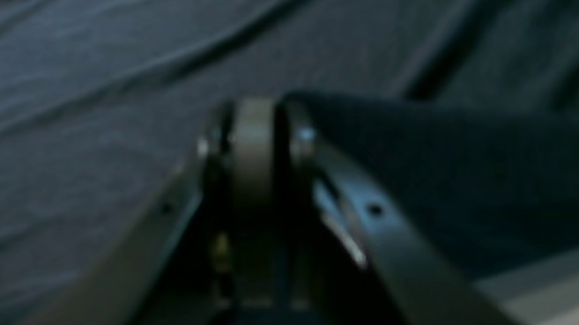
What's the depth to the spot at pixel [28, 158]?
Around 29.5cm.
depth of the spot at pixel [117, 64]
It's about 31.1cm away.
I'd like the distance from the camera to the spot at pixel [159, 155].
The depth is 26.7cm.
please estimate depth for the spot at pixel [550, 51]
Estimated at 23.1cm.
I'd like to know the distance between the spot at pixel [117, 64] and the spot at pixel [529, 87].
Somewhere around 23.8cm.
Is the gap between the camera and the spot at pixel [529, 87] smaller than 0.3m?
Yes.
